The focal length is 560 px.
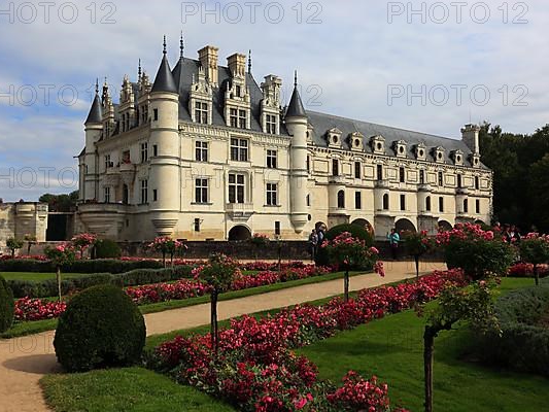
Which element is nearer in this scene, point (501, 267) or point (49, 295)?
point (501, 267)

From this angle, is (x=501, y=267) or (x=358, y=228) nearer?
(x=501, y=267)

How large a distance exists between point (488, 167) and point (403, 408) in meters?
62.9

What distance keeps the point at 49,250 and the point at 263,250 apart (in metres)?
13.9

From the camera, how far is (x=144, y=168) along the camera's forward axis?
37.9 m

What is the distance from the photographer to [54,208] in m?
60.7

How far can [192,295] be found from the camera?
16.4 m

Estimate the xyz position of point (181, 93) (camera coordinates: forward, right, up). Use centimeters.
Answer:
(3865, -635, 773)

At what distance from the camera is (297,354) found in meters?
9.19

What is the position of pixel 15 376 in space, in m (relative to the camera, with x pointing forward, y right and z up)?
(8.31, -3.79, -2.50)

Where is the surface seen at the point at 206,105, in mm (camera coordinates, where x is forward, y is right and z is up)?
(38849, -4685, 6924)

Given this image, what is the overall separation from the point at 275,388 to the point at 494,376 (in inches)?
137

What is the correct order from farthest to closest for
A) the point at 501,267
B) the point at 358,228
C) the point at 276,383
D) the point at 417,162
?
the point at 417,162, the point at 358,228, the point at 501,267, the point at 276,383

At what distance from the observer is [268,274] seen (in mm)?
19208

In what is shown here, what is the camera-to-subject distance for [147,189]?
1480 inches

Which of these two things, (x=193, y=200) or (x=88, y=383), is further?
(x=193, y=200)

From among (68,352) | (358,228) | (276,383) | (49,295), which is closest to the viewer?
(276,383)

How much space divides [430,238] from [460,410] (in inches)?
493

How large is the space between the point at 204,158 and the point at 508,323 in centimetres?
3077

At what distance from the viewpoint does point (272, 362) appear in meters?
8.13

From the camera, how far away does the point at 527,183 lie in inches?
2307

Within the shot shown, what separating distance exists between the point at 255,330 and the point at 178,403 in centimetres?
210

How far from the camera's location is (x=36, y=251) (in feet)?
119
